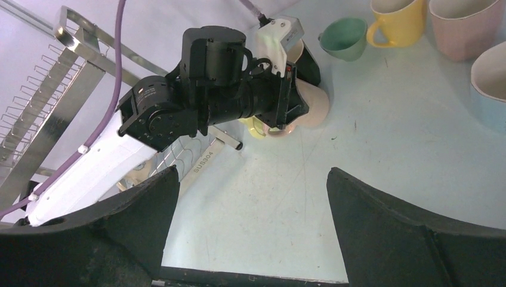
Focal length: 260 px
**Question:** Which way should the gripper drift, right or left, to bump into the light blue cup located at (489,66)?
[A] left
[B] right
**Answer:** [B]

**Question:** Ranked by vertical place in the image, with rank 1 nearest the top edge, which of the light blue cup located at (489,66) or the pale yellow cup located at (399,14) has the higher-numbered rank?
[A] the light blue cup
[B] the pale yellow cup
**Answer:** [A]

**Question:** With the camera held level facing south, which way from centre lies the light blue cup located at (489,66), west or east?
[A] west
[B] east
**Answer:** [A]

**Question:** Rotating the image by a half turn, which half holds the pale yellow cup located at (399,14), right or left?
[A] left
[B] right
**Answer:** [A]

